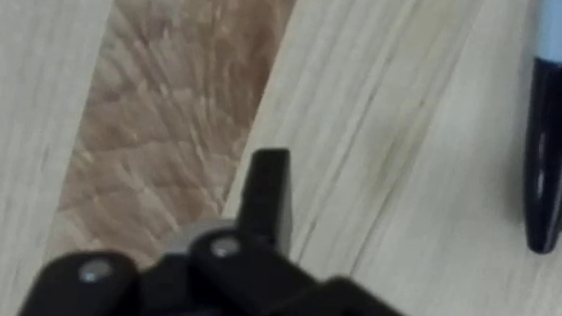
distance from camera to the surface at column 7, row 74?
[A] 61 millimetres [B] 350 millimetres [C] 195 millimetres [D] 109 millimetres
[C]
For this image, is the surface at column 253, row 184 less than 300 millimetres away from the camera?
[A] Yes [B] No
[A]
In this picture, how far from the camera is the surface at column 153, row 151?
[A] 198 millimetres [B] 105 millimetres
[A]
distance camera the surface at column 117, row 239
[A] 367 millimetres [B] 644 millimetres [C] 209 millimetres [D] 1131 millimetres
[C]
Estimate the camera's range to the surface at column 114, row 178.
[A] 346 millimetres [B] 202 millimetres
[B]
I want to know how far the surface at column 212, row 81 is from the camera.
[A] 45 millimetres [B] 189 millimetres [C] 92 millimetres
[B]
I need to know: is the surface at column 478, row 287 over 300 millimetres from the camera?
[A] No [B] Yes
[A]
